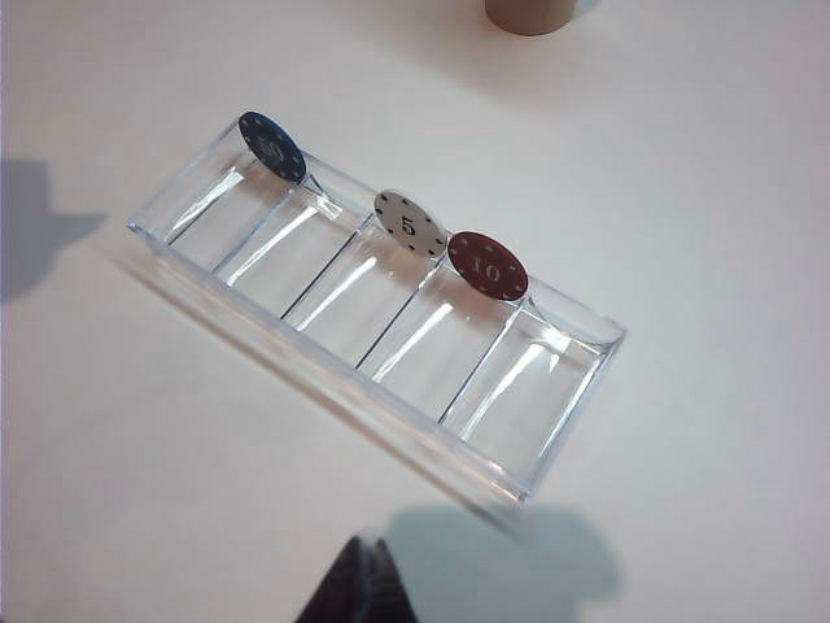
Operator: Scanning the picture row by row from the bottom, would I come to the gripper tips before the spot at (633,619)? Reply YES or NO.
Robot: NO
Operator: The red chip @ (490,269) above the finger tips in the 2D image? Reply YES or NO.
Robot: YES
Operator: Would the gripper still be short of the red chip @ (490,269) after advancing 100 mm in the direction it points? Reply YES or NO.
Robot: YES
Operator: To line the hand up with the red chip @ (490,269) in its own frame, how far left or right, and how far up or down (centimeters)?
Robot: 3.4 cm to the right, 3.3 cm down
